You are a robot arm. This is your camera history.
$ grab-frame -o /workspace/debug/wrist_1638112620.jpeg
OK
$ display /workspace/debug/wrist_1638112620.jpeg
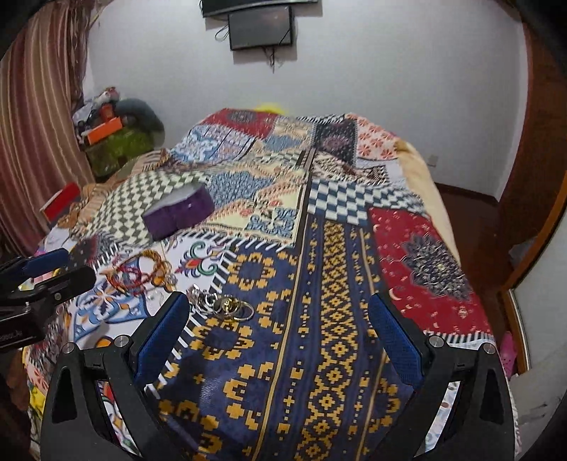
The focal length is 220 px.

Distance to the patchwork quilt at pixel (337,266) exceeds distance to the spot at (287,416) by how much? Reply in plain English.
Along the depth axis, the patchwork quilt at pixel (337,266) lies beyond the spot at (287,416) by 11.9 cm.
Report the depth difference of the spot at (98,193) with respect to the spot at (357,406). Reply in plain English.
The distance from the camera to the spot at (98,193) exceeds that to the spot at (357,406) by 66.9 cm.
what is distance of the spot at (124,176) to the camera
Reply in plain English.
The spot at (124,176) sits 93.8 cm from the camera.
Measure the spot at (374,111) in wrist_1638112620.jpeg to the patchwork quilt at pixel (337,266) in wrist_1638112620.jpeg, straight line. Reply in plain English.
From the spot at (374,111) in wrist_1638112620.jpeg to the patchwork quilt at pixel (337,266) in wrist_1638112620.jpeg it is 139.7 cm.
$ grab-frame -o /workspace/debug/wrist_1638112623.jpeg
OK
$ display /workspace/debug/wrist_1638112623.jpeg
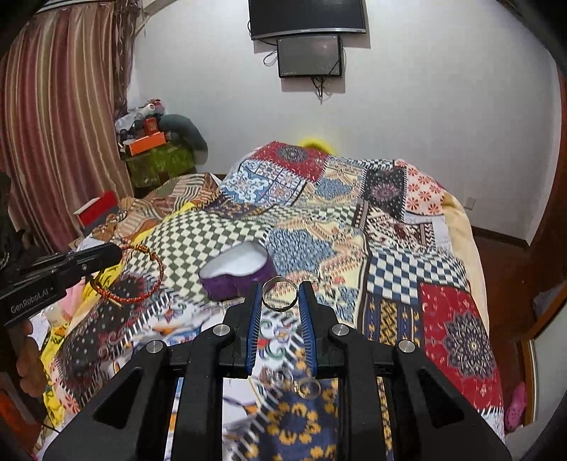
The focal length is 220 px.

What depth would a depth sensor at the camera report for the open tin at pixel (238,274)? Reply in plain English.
The open tin at pixel (238,274) has a depth from the camera of 24.4 cm.
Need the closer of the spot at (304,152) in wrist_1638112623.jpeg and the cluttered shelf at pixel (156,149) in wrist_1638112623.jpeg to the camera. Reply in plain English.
Depth-wise, of the spot at (304,152) in wrist_1638112623.jpeg and the cluttered shelf at pixel (156,149) in wrist_1638112623.jpeg, the nearer is the spot at (304,152) in wrist_1638112623.jpeg.
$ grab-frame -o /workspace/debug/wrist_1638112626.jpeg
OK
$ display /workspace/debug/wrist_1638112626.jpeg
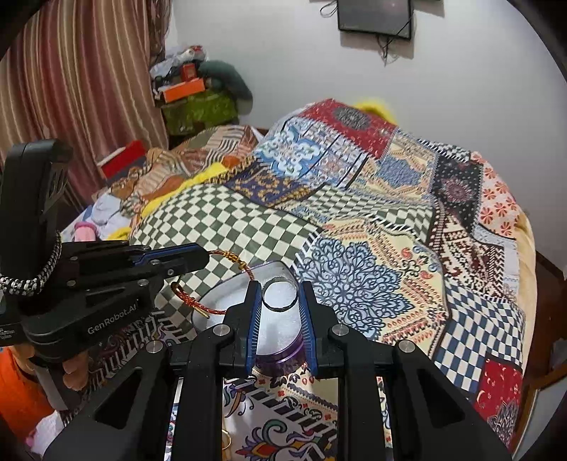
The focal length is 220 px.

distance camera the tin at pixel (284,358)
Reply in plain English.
The camera's distance to the tin at pixel (284,358) comes out to 12.9 cm.
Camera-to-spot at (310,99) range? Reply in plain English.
The depth of the spot at (310,99) is 121.7 cm.
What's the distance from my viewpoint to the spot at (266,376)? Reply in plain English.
Looking through the camera, the spot at (266,376) is about 14.1 cm away.
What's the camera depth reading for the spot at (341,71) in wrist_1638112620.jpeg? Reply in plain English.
Measured from the camera, the spot at (341,71) in wrist_1638112620.jpeg is 103.3 cm away.
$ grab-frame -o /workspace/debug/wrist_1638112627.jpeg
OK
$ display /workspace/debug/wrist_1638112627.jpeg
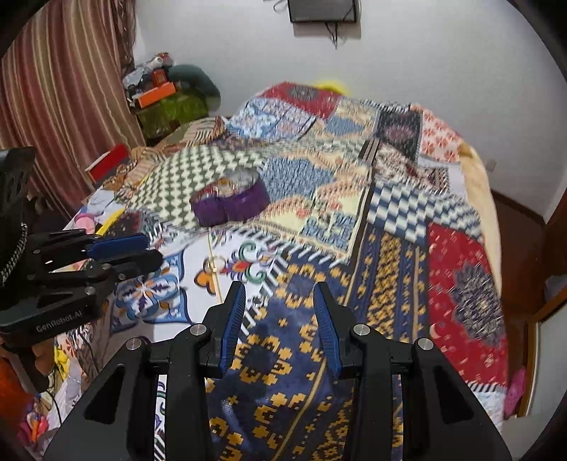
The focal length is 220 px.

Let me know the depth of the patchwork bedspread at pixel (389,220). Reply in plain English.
In camera coordinates, the patchwork bedspread at pixel (389,220) has a depth of 24.1 cm.
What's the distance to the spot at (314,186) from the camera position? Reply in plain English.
The spot at (314,186) is at a depth of 27.4 cm.
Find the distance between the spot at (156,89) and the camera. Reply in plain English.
Seen from the camera, the spot at (156,89) lies at a depth of 110.5 cm.
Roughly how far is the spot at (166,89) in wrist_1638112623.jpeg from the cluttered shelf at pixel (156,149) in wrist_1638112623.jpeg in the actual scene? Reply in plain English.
The distance of the spot at (166,89) in wrist_1638112623.jpeg from the cluttered shelf at pixel (156,149) in wrist_1638112623.jpeg is about 67.8 cm.
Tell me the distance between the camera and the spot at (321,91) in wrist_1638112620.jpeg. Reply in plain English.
The range from the camera to the spot at (321,91) in wrist_1638112620.jpeg is 115.5 cm.
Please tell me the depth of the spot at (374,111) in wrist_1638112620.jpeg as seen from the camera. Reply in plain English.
Looking through the camera, the spot at (374,111) in wrist_1638112620.jpeg is about 116.5 cm away.
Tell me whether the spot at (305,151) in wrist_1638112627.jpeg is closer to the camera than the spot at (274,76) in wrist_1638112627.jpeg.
Yes.
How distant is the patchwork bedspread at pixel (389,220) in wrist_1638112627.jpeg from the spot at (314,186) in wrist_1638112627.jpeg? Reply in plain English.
Taking depth into account, the spot at (314,186) in wrist_1638112627.jpeg and the patchwork bedspread at pixel (389,220) in wrist_1638112627.jpeg are 10.4 cm apart.
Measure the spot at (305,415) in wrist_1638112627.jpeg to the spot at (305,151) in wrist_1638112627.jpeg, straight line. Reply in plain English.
The vector from the spot at (305,415) in wrist_1638112627.jpeg to the spot at (305,151) in wrist_1638112627.jpeg has a length of 36.8 cm.
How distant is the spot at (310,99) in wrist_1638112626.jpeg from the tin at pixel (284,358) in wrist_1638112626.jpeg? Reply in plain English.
As the crow flies, the tin at pixel (284,358) in wrist_1638112626.jpeg to the spot at (310,99) in wrist_1638112626.jpeg is 146.4 cm.
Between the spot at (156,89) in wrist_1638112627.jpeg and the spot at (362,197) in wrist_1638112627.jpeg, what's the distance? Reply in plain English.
distance from the spot at (156,89) in wrist_1638112627.jpeg to the spot at (362,197) in wrist_1638112627.jpeg is roughly 158.8 cm
